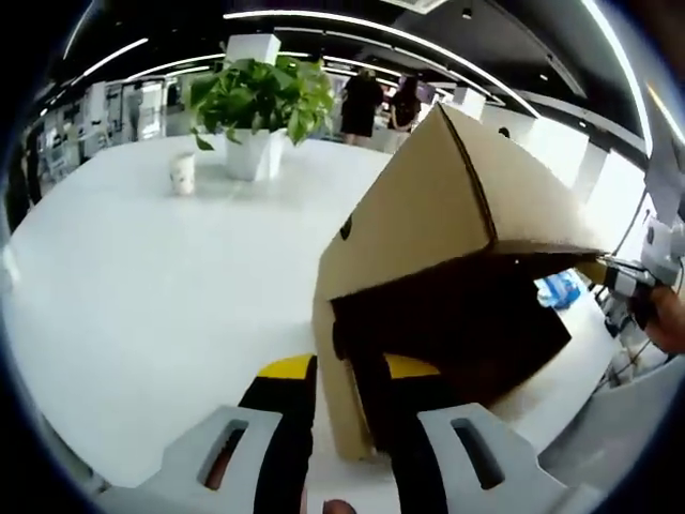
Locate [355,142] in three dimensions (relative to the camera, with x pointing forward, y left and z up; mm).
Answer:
(2667, -71, 1449)

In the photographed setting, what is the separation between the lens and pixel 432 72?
16.080ft

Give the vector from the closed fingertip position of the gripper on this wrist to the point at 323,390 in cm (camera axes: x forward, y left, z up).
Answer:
(5.4, 2.1, -7.1)

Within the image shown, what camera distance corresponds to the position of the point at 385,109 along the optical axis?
2671mm

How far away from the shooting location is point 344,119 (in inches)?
97.96

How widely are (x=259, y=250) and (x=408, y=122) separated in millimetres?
2891

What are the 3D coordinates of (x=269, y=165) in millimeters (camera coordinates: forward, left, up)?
(485, 193, 215)

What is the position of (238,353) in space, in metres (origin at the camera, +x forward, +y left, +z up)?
(0.189, 0.111, -0.097)

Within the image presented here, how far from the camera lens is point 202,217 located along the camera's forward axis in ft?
1.109

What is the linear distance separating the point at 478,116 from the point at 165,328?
686.1 centimetres

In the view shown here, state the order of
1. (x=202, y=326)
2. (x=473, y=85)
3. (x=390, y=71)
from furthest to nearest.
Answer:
(x=390, y=71)
(x=473, y=85)
(x=202, y=326)

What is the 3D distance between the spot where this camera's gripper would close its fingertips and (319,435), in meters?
0.109

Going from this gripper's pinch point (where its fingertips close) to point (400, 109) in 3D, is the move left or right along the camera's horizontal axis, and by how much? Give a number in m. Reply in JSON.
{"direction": "right", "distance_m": 0.637}

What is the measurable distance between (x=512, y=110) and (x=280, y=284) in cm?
679.2

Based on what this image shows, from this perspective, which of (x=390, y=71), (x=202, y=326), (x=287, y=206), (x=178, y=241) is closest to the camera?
(x=202, y=326)

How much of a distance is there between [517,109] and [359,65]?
443.2cm

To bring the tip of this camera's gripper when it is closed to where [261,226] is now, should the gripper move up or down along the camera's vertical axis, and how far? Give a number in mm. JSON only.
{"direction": "up", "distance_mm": 99}

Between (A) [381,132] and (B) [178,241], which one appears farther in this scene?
(A) [381,132]

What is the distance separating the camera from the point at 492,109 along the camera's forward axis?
4.383 metres

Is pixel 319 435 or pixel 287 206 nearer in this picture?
pixel 319 435

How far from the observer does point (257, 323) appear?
0.728 ft

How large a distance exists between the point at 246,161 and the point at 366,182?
13.03 inches

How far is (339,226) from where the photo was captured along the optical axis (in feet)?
1.340

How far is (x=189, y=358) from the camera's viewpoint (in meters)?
0.166

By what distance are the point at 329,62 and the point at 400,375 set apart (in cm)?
716.7

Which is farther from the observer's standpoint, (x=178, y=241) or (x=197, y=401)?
(x=178, y=241)

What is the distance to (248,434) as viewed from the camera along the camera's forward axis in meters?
0.048
